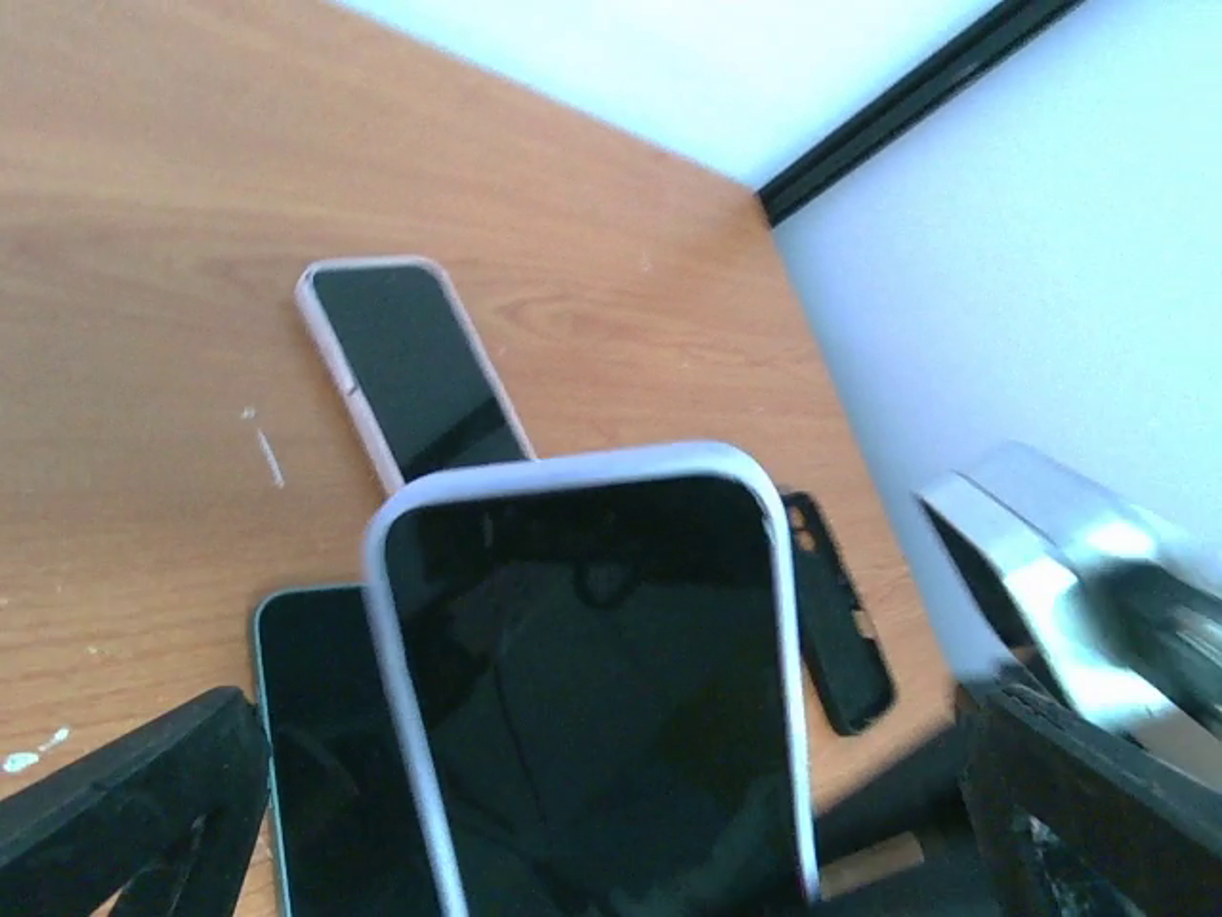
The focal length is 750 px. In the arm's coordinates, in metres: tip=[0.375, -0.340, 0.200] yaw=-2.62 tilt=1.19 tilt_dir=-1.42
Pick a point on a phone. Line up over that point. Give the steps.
Phone: pixel (392, 329)
Where the gripper would land: (171, 865)
Error right in the picture ≈ 0.020 m
Error up in the picture ≈ 0.209 m
Picture right, in the arm's axes = (cos(yaw), sin(yaw)) = (cos(-2.62), sin(-2.62)) = (-0.867, -0.498)
Picture up, in the arm's axes = (-sin(yaw), cos(yaw)) = (0.498, -0.867)
Move = error right × picture right + error up × picture up = 0.020 × (-0.867, -0.498) + 0.209 × (0.498, -0.867) = (0.087, -0.191) m
Target = tip + move = (0.375, -0.340) + (0.087, -0.191) = (0.462, -0.531) m
Length of the move = √(0.087² + (-0.191)²) = 0.210 m
Lined up already (within 0.02 m)? 0.210 ≥ 0.02, so no
